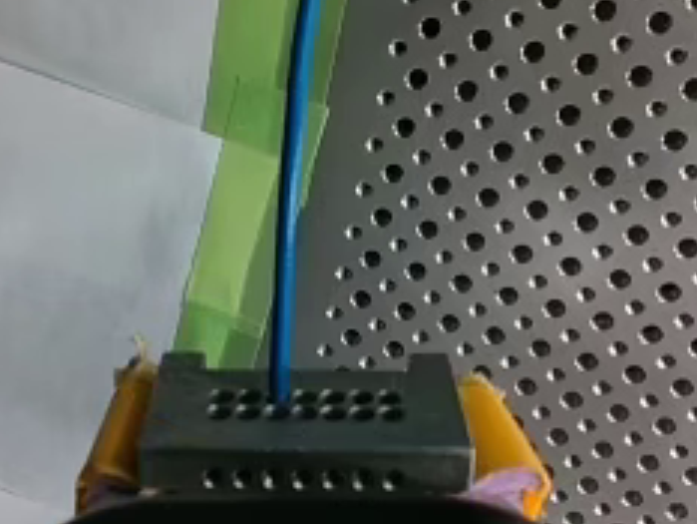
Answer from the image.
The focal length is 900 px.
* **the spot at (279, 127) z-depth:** 14.8 in
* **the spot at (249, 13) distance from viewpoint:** 14.2 in
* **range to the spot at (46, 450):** 18.6 in
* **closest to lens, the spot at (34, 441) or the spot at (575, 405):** the spot at (575, 405)
